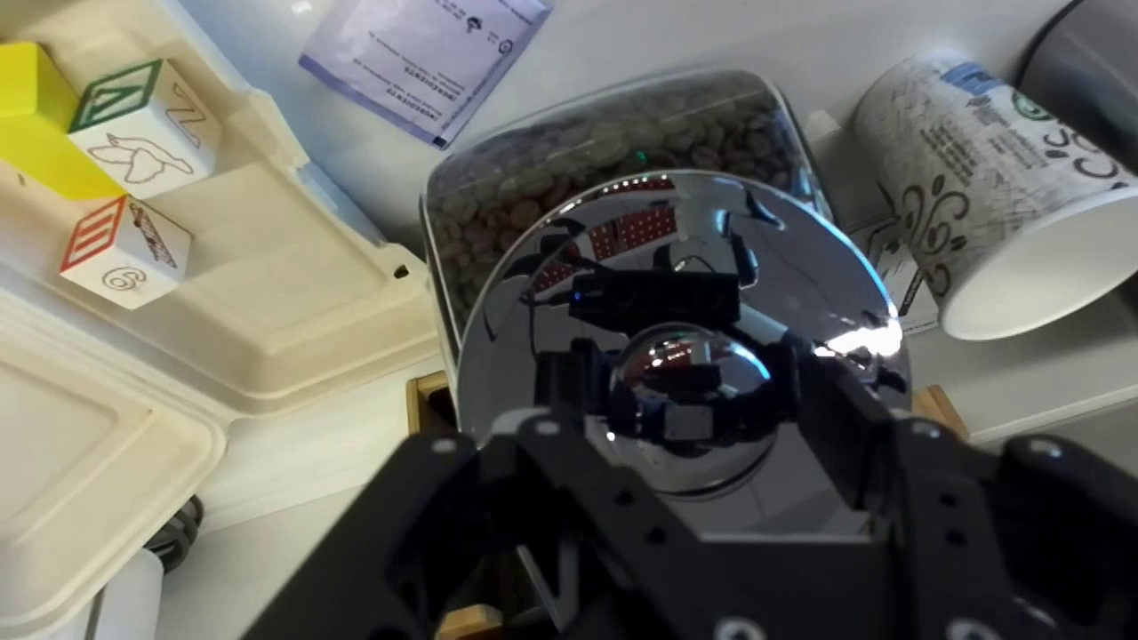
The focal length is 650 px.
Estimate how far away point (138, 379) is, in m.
0.326
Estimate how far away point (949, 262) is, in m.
0.260
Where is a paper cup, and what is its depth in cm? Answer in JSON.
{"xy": [1013, 201], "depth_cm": 24.2}
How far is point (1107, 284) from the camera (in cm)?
27.6
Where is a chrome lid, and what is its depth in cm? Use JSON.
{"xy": [665, 220], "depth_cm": 17.9}
